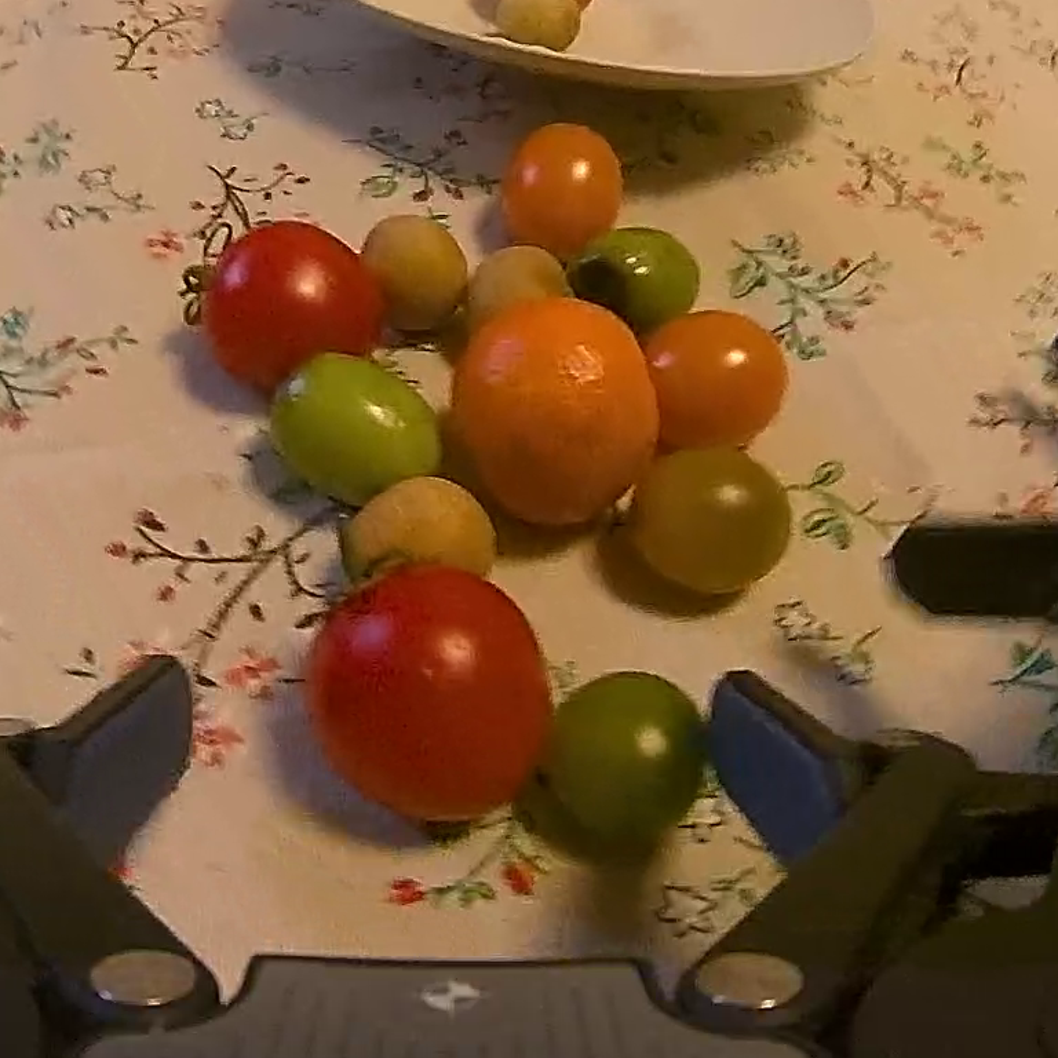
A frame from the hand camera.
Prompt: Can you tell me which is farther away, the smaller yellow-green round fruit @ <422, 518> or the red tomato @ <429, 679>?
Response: The smaller yellow-green round fruit sits farther back.

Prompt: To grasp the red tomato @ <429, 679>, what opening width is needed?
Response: roughly 3.5 centimeters

